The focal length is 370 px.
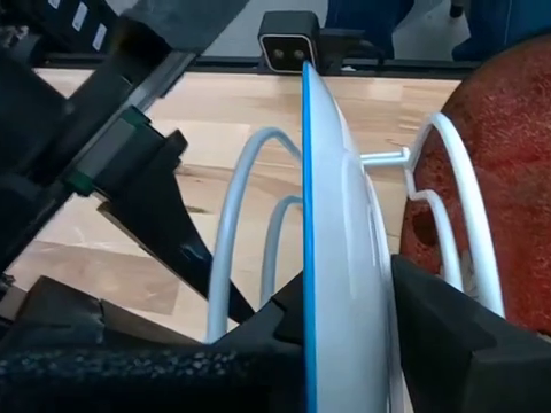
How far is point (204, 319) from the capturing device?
30.7cm

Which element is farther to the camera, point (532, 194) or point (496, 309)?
point (532, 194)

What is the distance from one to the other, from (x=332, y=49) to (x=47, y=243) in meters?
0.318

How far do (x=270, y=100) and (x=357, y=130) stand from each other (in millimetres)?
89

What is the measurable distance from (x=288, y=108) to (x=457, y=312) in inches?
11.75

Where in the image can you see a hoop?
[473, 212]

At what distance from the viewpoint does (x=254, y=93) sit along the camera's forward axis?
359 mm

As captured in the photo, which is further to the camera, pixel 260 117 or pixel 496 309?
pixel 260 117

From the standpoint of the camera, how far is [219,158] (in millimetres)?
346

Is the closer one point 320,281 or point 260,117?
point 320,281

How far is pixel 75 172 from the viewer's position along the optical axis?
113 mm

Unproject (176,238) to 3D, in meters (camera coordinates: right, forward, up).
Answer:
(-0.031, 0.121, -0.010)

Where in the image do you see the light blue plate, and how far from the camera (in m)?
(340,172), 0.085 m

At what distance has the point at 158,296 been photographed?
12.73 inches

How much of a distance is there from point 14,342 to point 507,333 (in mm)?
108

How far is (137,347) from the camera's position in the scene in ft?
0.381

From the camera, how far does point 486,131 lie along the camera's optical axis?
17.9cm

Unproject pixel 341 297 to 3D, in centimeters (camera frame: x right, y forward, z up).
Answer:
(1.3, 7.0, -1.8)

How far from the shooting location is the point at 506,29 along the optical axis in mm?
556
